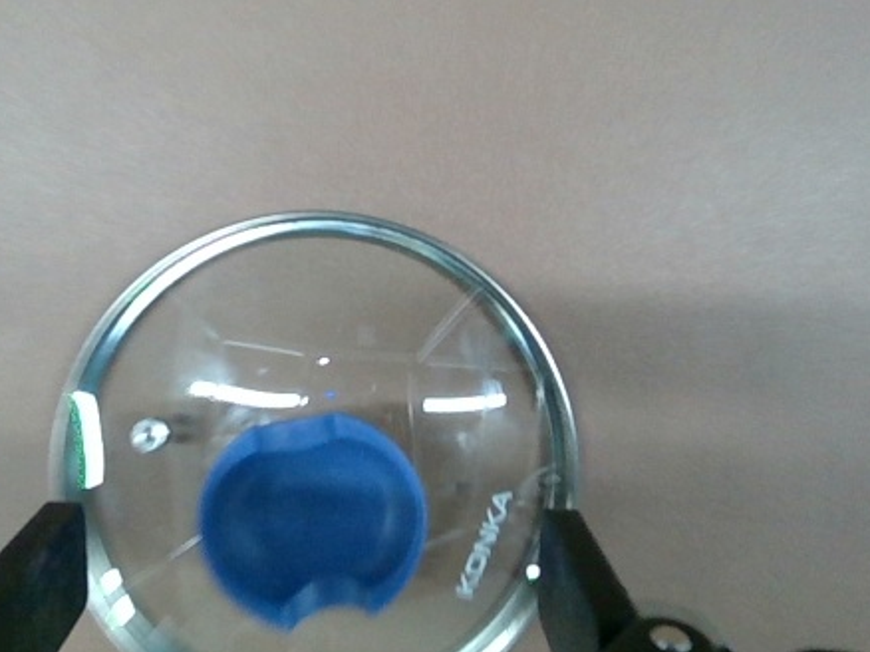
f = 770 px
### In its own camera frame, must the tool tip rise or drop to point straight at the lid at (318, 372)?
[1] down
[2] up
[2]

### remaining fingertip advance to the lid?
[1] 16.5 centimetres
[2] 27.8 centimetres
[3] 9.8 centimetres
[3]

### how far do I still have to push forward to be even with the blue knob
[1] 3.1 centimetres
[2] 4.7 centimetres
[2]

